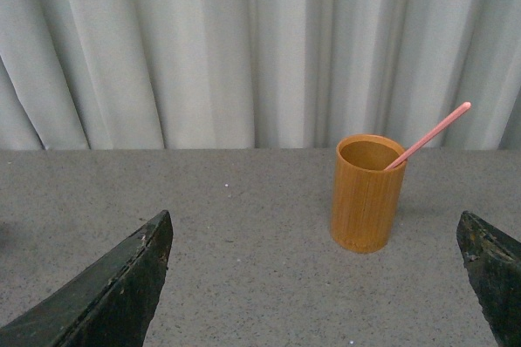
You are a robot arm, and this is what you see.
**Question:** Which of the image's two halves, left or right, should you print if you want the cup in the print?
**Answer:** Right

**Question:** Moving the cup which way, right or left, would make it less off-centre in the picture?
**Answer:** Left

